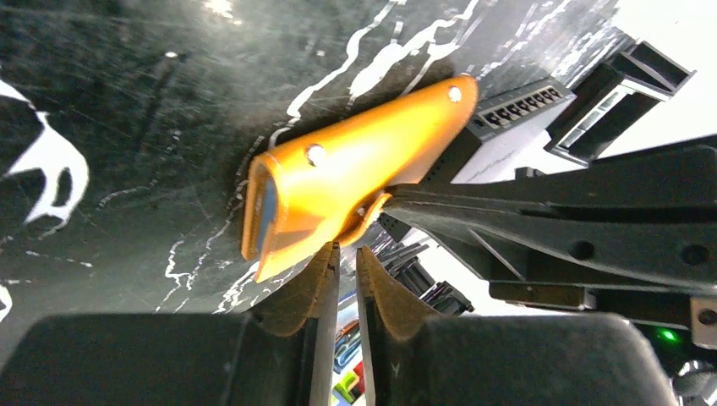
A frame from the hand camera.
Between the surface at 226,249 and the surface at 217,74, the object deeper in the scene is the surface at 226,249.
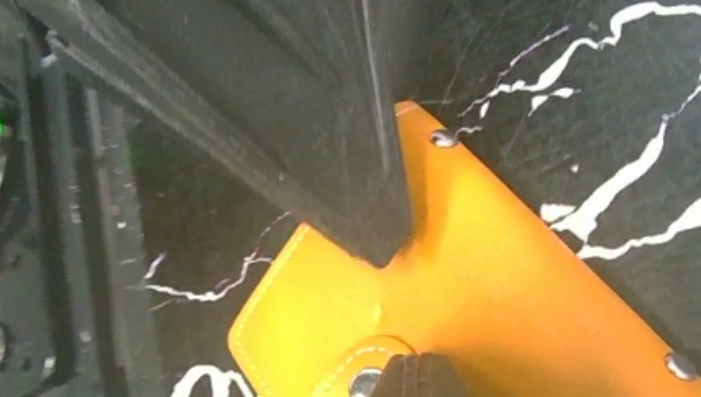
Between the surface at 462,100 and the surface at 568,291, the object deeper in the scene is the surface at 462,100.
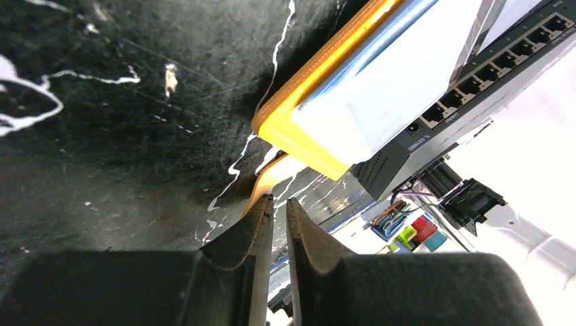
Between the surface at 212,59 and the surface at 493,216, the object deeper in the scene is the surface at 493,216.
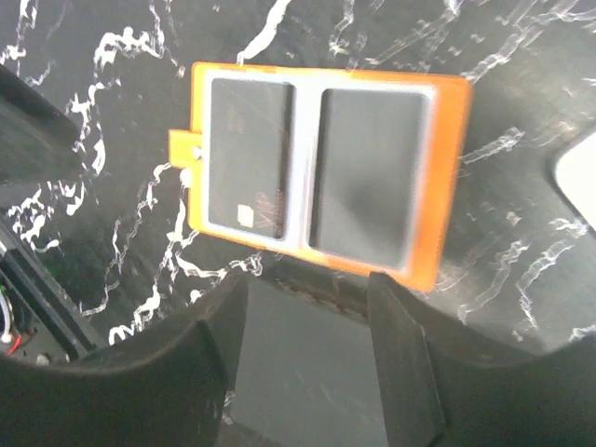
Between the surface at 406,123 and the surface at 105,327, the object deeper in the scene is the surface at 105,327.
